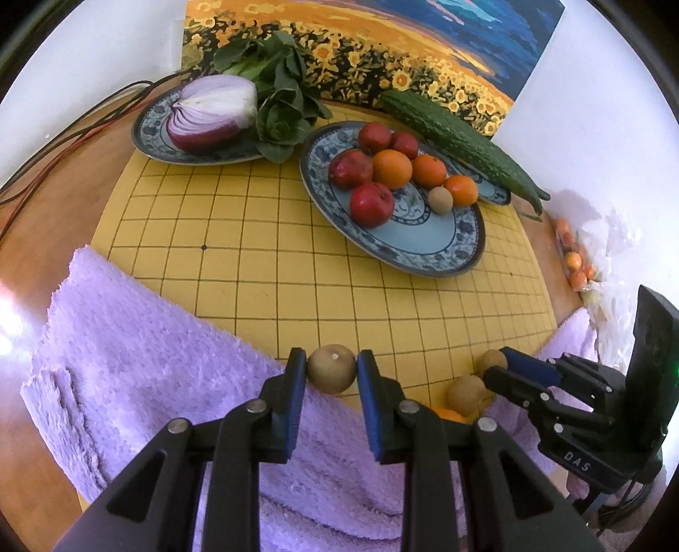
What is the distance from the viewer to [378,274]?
175 millimetres

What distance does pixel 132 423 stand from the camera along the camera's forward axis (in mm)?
86

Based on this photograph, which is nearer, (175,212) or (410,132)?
(175,212)

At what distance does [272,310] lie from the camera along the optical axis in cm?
14.6

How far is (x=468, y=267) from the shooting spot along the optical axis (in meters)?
0.178

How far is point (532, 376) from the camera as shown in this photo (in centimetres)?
14.5

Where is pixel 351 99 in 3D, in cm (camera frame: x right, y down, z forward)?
(3.1, -24.8, 27.3)

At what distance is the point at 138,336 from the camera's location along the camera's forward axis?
0.109 meters

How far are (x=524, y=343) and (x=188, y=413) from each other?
0.906ft

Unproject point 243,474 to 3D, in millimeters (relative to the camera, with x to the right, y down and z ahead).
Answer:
(-21, 45, 50)

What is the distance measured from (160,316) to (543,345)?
1.102 feet

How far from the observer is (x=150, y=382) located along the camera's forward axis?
0.101 m

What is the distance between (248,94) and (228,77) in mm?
39

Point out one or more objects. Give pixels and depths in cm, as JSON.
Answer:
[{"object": "towel", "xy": [140, 340], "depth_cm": 10.8}, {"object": "yellow board", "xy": [263, 263], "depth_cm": 15.5}, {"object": "brown fruit", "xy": [331, 368], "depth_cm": 11.0}]

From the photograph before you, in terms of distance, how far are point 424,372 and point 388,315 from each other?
1.78 inches

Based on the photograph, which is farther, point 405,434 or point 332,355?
point 332,355

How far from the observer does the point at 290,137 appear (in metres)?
0.174

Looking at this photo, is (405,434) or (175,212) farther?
(175,212)
